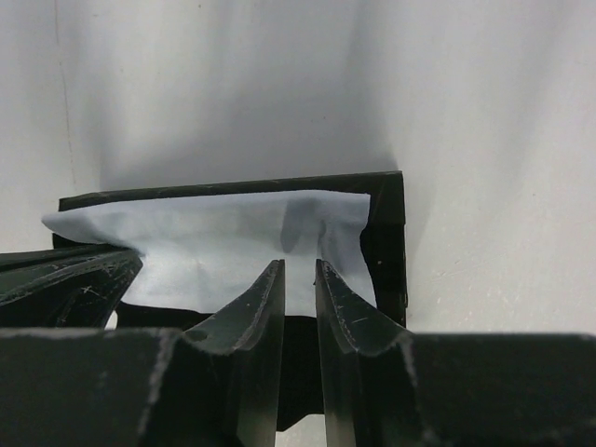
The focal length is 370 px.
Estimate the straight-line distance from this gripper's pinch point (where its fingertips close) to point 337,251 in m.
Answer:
0.017

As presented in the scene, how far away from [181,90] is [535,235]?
17.5 centimetres

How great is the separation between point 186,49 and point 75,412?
17.8 centimetres

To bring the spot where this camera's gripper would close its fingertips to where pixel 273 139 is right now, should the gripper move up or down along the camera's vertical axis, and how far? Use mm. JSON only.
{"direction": "up", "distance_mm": 58}

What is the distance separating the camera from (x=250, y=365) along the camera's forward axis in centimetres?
5.4

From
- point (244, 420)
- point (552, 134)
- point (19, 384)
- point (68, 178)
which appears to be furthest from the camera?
point (68, 178)

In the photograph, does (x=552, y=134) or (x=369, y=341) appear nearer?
(x=369, y=341)

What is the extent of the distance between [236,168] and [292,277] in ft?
0.198

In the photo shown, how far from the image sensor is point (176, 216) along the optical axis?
15.3cm

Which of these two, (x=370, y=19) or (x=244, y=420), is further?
(x=370, y=19)

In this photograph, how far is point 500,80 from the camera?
0.145m

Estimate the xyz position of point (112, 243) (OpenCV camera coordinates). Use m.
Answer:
(-0.089, 0.008, 0.170)

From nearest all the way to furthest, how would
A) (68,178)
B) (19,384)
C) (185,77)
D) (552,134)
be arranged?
(19,384) < (552,134) < (185,77) < (68,178)

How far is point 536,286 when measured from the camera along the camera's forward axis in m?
0.155

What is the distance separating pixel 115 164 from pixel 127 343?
0.186 metres

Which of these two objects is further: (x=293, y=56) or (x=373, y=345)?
(x=293, y=56)

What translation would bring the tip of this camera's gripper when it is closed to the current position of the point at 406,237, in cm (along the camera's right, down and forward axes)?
(4.8, -1.2, 1.5)

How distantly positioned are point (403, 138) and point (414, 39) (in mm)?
40

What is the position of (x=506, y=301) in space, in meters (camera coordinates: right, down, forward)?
(0.090, 0.033, 0.160)

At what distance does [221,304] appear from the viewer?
185 millimetres

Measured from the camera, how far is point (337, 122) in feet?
0.536

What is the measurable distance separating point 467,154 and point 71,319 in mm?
176

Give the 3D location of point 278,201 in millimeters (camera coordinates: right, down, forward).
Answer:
(-9, -9, 141)

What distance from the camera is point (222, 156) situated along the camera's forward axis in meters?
0.179

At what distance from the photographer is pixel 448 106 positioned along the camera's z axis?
151 millimetres

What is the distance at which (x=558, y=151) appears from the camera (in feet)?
0.474

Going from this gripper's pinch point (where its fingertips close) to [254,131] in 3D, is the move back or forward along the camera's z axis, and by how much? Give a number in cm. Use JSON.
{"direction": "forward", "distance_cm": 2.3}
